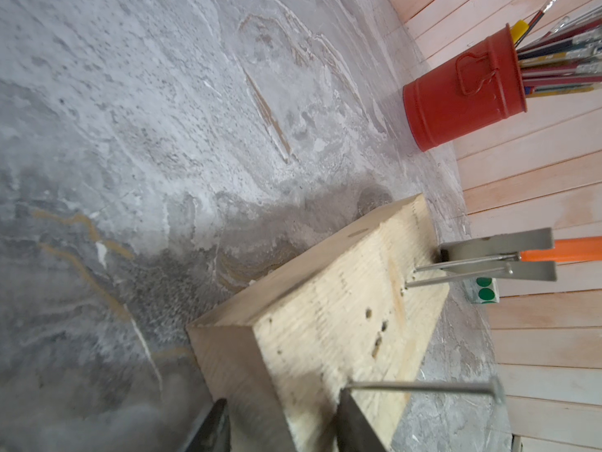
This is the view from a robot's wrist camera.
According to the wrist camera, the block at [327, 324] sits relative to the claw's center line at 2.1 centimetres up.
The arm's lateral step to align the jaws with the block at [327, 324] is 1.6 centimetres right.
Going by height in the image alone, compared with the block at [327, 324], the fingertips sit lower.
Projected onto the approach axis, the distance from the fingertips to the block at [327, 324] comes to 1.5 centimetres.
